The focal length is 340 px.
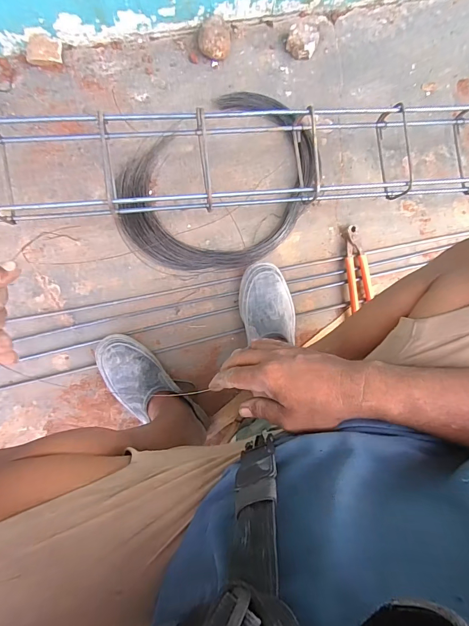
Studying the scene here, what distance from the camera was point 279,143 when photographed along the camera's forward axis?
29.53 inches

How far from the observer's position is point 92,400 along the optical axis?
724mm

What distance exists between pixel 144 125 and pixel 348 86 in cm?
45.5

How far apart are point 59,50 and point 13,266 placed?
2.045 ft

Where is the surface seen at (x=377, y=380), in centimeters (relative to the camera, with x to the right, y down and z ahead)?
(13.4, 6.4, 31.9)

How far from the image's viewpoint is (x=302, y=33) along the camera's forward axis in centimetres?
71.2

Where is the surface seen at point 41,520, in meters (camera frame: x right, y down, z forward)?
(-0.151, 0.163, 0.267)

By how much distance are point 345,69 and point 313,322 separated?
56.2cm

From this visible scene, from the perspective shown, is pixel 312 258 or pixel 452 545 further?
pixel 312 258

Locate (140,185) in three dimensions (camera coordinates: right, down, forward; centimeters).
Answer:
(-20.0, -27.0, 72.0)

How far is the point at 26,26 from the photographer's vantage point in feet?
2.154

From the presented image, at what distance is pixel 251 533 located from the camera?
0.233m

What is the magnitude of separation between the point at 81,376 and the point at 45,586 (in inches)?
20.19

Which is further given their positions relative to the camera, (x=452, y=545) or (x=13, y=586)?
(x=13, y=586)

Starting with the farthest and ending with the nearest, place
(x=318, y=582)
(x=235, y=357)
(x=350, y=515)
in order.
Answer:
1. (x=235, y=357)
2. (x=350, y=515)
3. (x=318, y=582)

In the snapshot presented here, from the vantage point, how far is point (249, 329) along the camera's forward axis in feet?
2.242

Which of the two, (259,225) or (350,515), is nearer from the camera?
(350,515)

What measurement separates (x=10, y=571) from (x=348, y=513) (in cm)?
24.9

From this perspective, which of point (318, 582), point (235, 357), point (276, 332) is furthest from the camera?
point (276, 332)

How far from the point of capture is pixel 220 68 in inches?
29.08

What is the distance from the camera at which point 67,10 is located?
0.646 m

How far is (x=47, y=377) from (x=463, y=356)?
0.741 m

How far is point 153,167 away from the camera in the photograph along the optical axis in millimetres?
728
